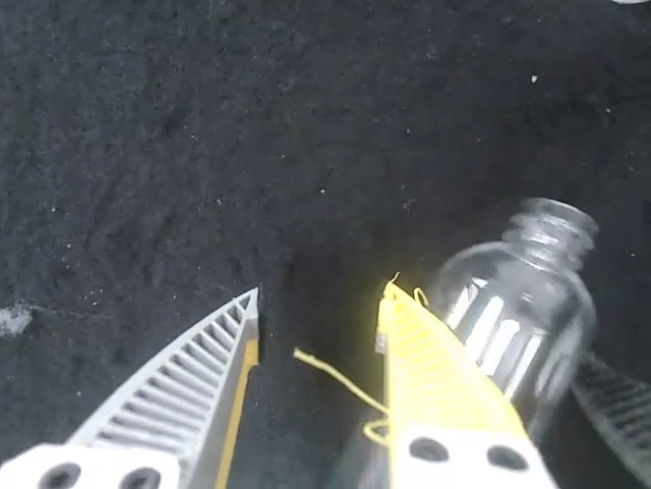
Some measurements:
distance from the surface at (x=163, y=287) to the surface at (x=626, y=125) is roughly 16.2 centimetres
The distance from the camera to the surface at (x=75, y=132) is 16.1 centimetres.
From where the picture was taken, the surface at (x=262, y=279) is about 15.2 centimetres away.
